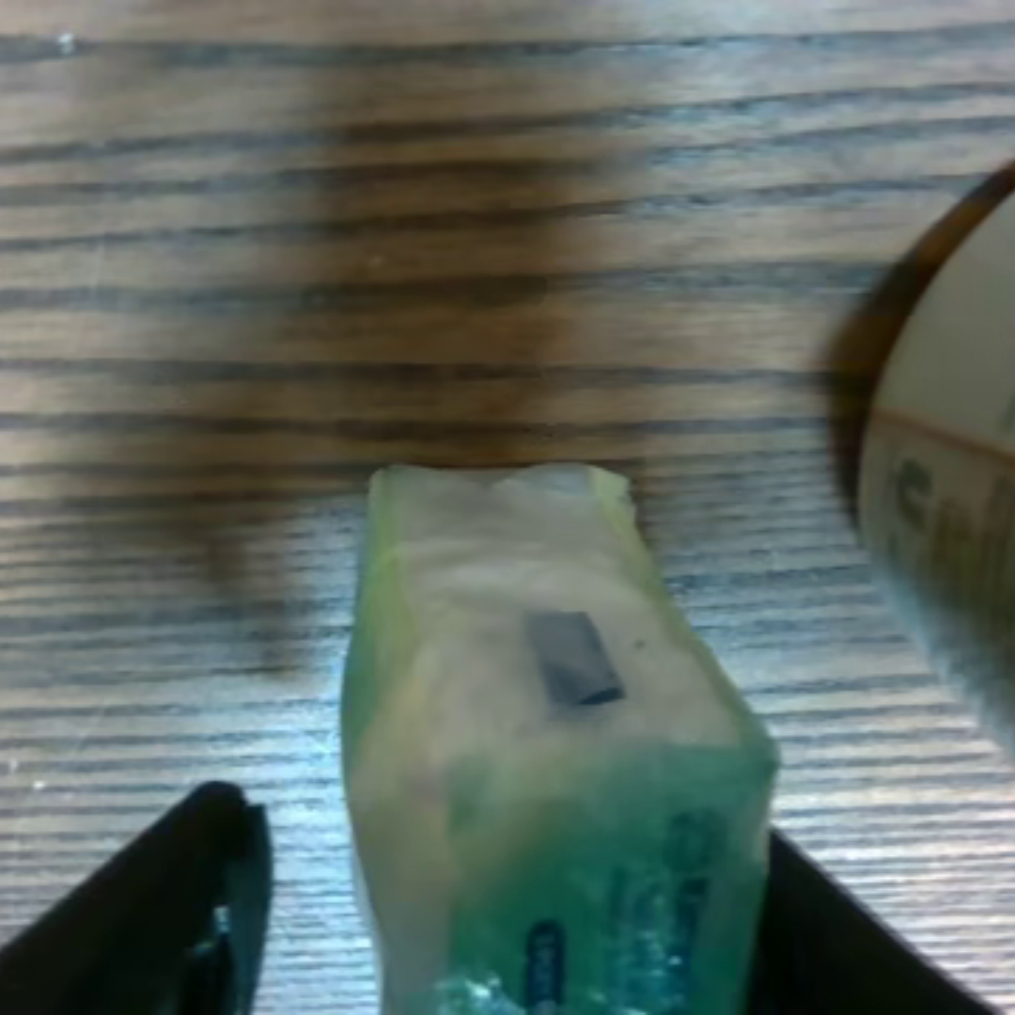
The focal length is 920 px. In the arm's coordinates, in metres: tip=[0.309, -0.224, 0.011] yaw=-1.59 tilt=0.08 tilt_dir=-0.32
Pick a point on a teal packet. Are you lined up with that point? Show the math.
Teal packet: at (562, 757)
Where the gripper would land: (458, 725)
Offset right in the picture ≈ 0.006 m
Offset up in the picture ≈ 0.029 m (measured in the arm's xy plane; from this camera angle, the point appears below the landing spot)
Picture right, in the arm's axes = (cos(yaw), sin(yaw)) = (cos(-1.59), sin(-1.59)) = (-0.019, -1.000)
Picture up, in the arm's axes = (-sin(yaw), cos(yaw)) = (1.000, -0.019)
Move = offset right × picture right + offset up × picture up = 0.006 × (-0.019, -1.000) + 0.029 × (1.000, -0.019) = (0.029, -0.007) m
Goal = tip + move = (0.309, -0.224) + (0.029, -0.007) = (0.338, -0.231) m
Distance to move = √(0.029² + (-0.007)²) = 0.030 m
Lined up (within 0.02 m)? 0.030 ≥ 0.02, so no
